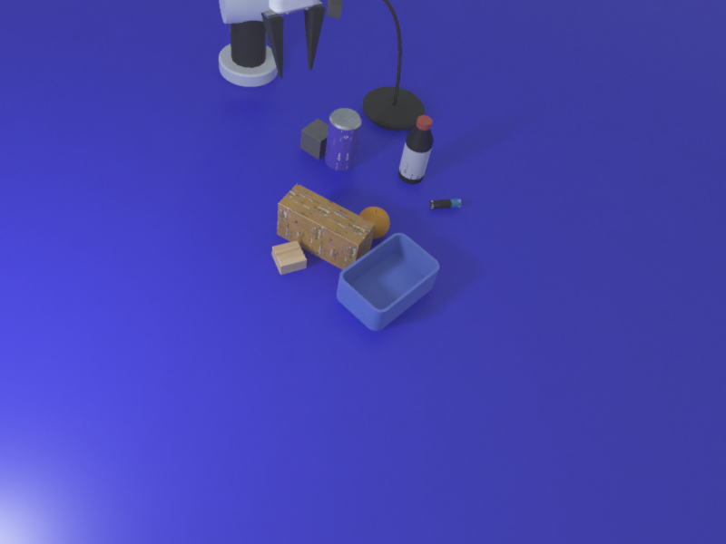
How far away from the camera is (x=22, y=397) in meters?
1.043

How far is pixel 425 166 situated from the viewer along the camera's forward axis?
4.609 feet

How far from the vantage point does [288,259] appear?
1.235 m

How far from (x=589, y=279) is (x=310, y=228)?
0.567 metres

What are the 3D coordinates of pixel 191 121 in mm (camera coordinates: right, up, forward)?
(-374, 328, 1462)

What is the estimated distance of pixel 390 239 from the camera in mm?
1255

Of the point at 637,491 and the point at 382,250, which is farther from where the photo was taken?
the point at 382,250

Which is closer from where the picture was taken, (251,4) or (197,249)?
(197,249)

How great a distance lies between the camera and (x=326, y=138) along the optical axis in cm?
141.1

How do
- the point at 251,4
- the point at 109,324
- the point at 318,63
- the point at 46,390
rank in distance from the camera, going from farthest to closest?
the point at 318,63
the point at 251,4
the point at 109,324
the point at 46,390

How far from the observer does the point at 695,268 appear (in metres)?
1.393

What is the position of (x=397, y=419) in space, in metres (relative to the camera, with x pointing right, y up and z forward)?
(0.058, -0.243, 1.102)

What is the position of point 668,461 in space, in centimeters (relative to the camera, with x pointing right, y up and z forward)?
(51.1, -31.8, 111.9)

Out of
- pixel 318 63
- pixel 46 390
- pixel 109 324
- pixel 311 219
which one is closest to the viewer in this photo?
pixel 46 390

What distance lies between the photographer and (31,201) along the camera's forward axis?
4.181ft

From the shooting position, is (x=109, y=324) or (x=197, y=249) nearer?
(x=109, y=324)

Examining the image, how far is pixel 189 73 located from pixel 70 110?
279 mm

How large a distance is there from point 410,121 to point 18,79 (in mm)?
873

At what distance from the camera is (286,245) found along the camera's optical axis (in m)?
1.255

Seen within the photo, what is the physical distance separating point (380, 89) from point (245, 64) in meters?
0.319

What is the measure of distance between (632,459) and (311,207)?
705 mm

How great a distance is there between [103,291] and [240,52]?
655 mm

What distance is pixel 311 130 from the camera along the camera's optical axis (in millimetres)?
1418
